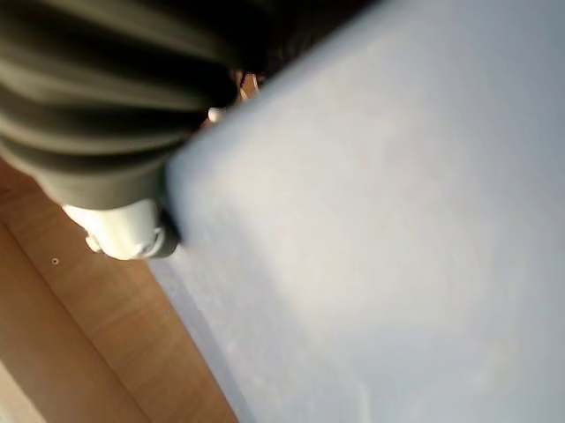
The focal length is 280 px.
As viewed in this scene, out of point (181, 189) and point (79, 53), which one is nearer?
point (79, 53)

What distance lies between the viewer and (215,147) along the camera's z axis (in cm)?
6.8

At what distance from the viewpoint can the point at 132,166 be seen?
0.070 metres

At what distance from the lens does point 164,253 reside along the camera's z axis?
4.00 inches

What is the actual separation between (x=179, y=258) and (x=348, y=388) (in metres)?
0.069

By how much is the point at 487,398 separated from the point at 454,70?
0.192 ft

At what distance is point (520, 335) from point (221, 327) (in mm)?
88

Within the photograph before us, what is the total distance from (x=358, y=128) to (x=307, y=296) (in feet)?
0.137

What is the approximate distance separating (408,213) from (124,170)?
6.4cm

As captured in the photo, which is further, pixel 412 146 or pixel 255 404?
pixel 255 404

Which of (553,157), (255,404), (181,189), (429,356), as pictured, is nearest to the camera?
(553,157)

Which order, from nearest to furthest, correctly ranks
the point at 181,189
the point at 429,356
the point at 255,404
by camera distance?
the point at 429,356
the point at 181,189
the point at 255,404

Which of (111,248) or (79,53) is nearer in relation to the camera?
(79,53)

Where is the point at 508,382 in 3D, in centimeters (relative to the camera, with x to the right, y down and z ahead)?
(4.3, 2.8, 4.9)

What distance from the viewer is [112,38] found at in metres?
0.046

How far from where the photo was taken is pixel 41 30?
0.136ft

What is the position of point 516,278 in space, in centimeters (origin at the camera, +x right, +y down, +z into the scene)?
(3.7, 0.8, 4.2)

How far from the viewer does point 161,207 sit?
0.297ft

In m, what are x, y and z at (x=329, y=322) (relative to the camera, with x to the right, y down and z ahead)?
(0.015, 0.023, 0.069)

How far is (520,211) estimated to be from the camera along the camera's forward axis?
0.126 feet

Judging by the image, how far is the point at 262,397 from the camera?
0.350 feet

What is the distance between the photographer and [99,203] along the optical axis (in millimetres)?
75
